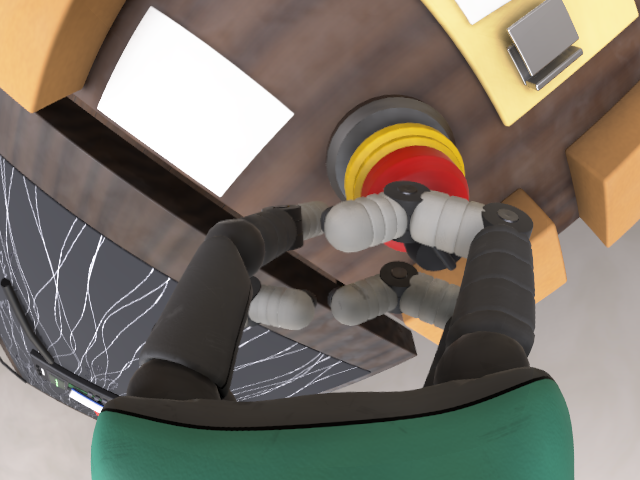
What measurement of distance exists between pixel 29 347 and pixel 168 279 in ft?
2.318

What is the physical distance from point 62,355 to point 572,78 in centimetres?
97.5

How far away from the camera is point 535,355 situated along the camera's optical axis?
26.94 inches

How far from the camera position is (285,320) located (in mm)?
106

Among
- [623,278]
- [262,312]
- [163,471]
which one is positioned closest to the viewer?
[163,471]

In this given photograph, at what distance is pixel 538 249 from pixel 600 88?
172mm

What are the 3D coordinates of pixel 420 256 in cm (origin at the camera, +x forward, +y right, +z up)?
(13.0, 4.7, -0.8)

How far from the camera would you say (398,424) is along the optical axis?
2.9cm

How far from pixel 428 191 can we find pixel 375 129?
0.342 feet

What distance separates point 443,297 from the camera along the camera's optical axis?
3.96 inches

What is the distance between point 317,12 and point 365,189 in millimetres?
116

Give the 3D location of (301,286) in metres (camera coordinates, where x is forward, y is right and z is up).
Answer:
(0.311, -0.020, -0.050)

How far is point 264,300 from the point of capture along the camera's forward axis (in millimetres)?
108

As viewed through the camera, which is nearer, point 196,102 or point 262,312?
point 262,312

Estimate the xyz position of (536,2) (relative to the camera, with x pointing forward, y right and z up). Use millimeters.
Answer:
(112, 152, 166)

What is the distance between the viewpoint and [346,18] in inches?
5.58

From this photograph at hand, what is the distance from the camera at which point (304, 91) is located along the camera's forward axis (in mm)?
173

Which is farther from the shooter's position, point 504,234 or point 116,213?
point 116,213

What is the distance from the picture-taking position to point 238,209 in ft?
0.761

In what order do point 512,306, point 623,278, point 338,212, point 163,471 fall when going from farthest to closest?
point 623,278 → point 338,212 → point 512,306 → point 163,471

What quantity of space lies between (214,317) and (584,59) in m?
0.298

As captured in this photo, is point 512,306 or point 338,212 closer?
point 512,306

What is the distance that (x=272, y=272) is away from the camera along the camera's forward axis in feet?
0.947
